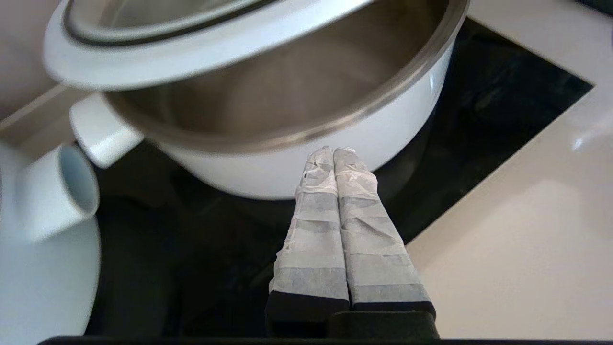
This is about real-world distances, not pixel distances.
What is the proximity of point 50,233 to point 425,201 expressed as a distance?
31.2 cm

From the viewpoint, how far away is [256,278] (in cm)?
27.3

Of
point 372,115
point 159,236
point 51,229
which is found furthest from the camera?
point 159,236

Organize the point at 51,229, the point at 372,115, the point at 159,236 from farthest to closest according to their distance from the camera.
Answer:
the point at 159,236 > the point at 51,229 > the point at 372,115

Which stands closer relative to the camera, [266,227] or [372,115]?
[372,115]

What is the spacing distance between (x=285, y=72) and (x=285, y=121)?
6.9 centimetres

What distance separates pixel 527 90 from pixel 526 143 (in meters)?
0.06

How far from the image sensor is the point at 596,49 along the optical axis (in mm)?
306

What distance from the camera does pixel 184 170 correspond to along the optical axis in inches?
13.10

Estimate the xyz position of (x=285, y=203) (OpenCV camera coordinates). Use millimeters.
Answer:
(-21, 25, 298)

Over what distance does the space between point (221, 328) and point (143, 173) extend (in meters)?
0.19

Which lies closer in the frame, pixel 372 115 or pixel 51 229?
pixel 372 115

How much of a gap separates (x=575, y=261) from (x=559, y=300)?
3.4 centimetres

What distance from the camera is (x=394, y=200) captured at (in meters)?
0.28

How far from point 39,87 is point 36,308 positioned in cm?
34.3

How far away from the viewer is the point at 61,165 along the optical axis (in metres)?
0.26

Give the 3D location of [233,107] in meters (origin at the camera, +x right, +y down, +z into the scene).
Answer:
(-0.084, -0.081, 0.357)

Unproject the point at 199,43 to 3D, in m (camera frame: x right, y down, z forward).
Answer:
(-0.057, -0.071, 0.164)

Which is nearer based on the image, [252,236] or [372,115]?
[372,115]

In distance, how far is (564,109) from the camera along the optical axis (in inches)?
11.22

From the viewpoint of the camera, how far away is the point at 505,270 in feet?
0.79

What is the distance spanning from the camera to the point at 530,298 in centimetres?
22.8

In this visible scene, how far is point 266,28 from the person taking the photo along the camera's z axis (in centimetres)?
16.0
